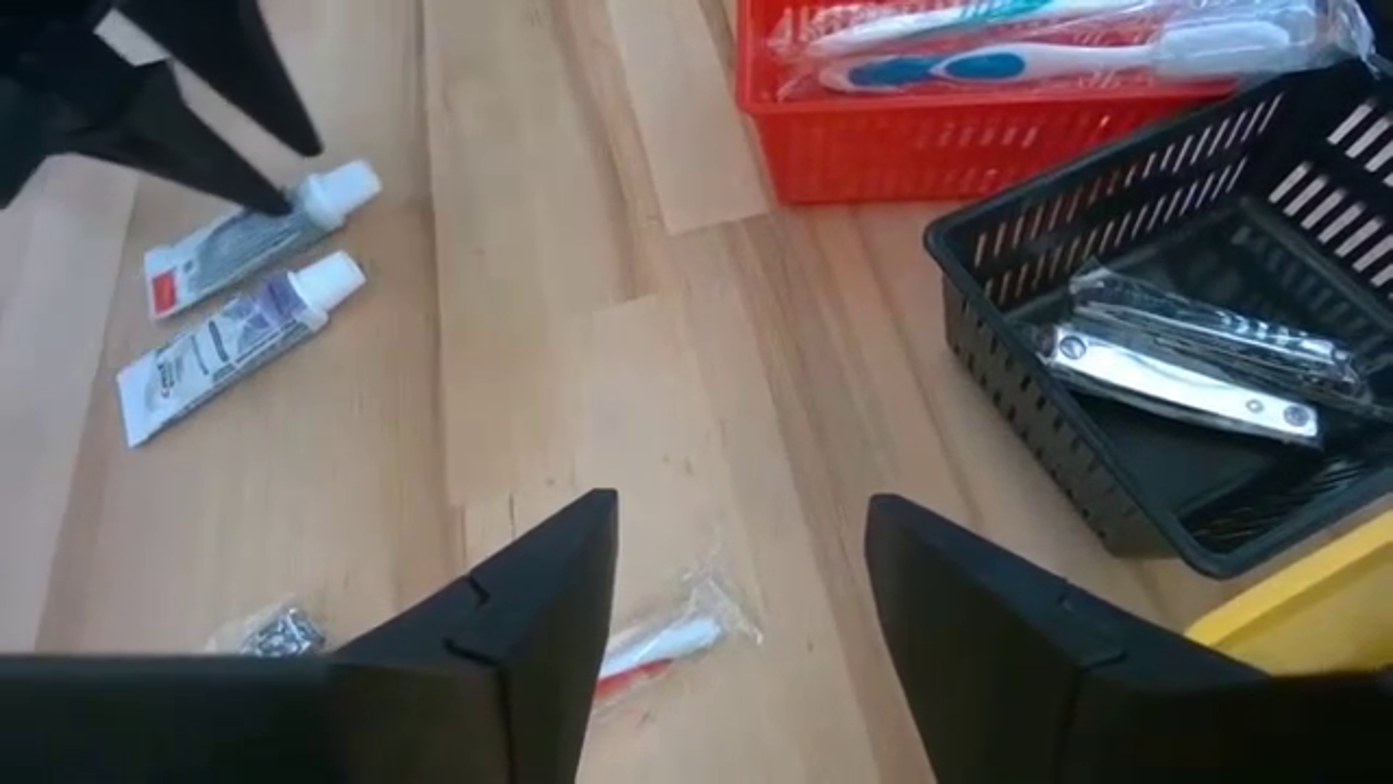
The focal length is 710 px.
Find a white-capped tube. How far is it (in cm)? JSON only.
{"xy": [268, 319], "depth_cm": 25.6}
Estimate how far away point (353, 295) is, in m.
0.280
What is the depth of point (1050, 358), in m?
0.217
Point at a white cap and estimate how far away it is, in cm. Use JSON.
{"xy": [331, 279], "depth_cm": 26.3}
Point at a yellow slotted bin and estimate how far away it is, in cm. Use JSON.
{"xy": [1322, 639], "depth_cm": 18.6}
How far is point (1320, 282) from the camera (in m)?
0.236
